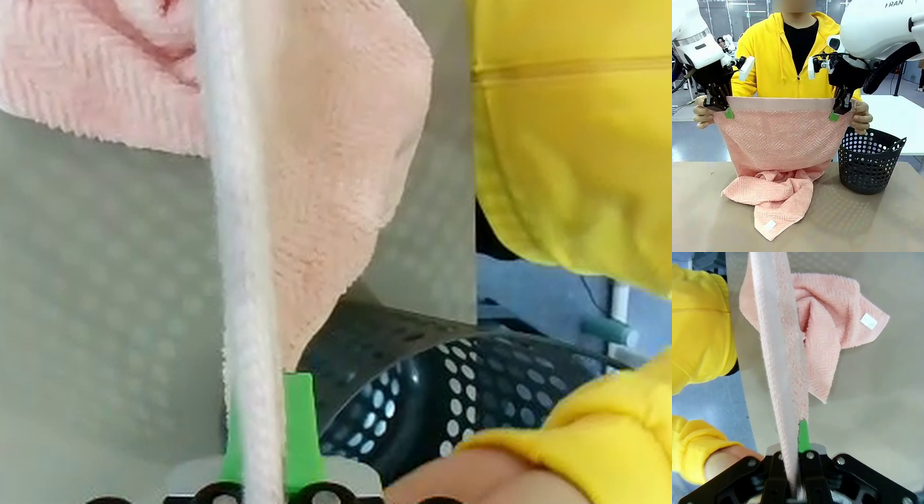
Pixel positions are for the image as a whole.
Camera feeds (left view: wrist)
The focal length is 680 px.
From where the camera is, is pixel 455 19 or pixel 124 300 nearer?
pixel 124 300

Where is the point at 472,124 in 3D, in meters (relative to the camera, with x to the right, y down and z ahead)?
(0.122, -0.111, 0.583)

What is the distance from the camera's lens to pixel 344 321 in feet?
1.576

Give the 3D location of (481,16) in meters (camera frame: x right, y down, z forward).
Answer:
(0.132, -0.206, 0.566)

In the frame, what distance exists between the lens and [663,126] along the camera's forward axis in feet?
1.389

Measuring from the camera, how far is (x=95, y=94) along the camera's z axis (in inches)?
16.46

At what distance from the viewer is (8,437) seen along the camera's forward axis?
45.8cm

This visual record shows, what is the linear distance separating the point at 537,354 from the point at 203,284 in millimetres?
249

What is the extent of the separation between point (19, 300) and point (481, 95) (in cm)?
42.0

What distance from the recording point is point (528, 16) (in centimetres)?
51.1

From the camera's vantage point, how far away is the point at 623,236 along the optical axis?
516mm

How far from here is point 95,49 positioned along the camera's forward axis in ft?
1.329

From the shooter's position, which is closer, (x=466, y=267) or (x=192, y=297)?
(x=192, y=297)

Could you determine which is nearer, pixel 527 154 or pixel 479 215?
pixel 527 154

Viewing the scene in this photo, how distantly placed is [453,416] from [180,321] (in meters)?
0.249

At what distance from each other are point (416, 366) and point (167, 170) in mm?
272

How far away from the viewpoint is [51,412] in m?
0.470
